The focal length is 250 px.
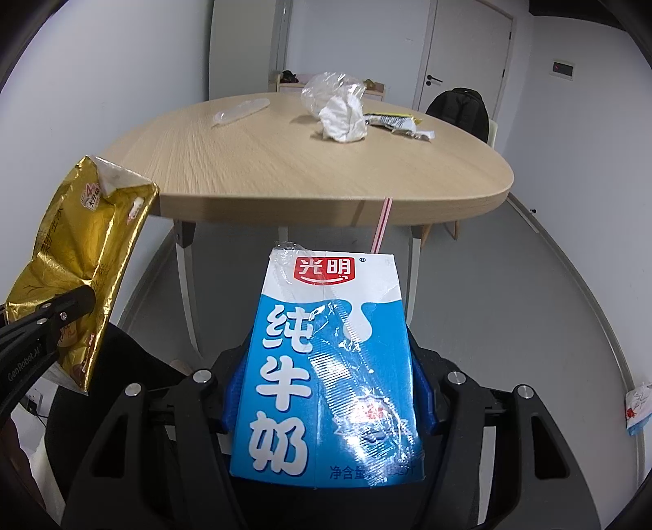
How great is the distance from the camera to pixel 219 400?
0.06m

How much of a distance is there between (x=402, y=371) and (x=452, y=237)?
159.3 cm

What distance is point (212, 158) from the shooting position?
0.653ft

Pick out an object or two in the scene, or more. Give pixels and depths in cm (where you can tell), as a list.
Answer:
- pink straw (381,224)
- clear plastic strip (241,111)
- black bag (460,109): 85.7 cm
- clear plastic bag (326,87)
- round wooden table (285,162): 19.5 cm
- crumpled white tissue (342,118): 24.6 cm

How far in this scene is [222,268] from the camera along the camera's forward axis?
42.83 inches

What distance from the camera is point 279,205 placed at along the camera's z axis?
6.10 inches

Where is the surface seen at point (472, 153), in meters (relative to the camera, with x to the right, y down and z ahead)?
(0.229, -0.185, 0.336)

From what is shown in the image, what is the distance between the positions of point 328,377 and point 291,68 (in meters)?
2.41

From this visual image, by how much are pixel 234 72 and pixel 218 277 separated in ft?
3.87

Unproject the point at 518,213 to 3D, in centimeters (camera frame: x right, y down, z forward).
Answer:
(187.4, -52.6, 198.3)

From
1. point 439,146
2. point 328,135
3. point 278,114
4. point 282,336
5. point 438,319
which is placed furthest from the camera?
point 438,319

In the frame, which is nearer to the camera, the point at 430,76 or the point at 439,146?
the point at 439,146

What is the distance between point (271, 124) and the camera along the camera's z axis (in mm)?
305

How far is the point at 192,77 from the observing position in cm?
95.9

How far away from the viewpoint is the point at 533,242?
160.8cm

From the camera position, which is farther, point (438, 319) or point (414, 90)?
point (414, 90)

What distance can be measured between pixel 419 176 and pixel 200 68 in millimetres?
1636

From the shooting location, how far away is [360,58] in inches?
65.03
